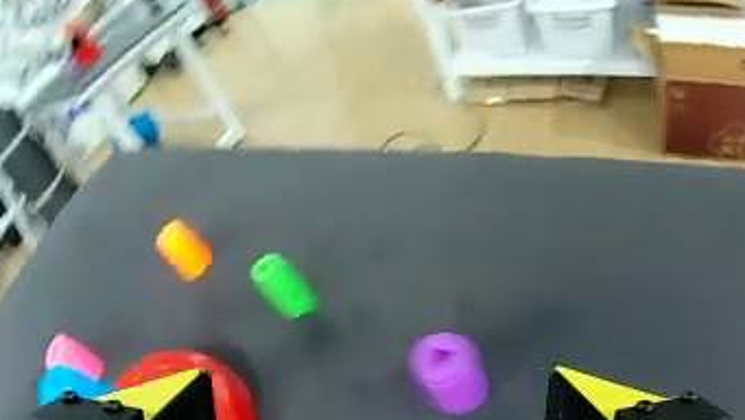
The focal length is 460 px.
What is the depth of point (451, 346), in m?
0.248
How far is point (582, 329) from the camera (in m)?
0.283
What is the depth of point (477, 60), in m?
1.690
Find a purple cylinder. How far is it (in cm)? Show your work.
Location: (448, 370)
Opposite edges: (415, 384), (480, 364)
Span in the image = √((480 − 415)² + (384 − 364)²) = 68 px
Actual span ≈ 3.8 cm
Distance from the camera = focal length × actual span ÷ span in the image = 460 × 3.8 ÷ 68 = 25.7 cm
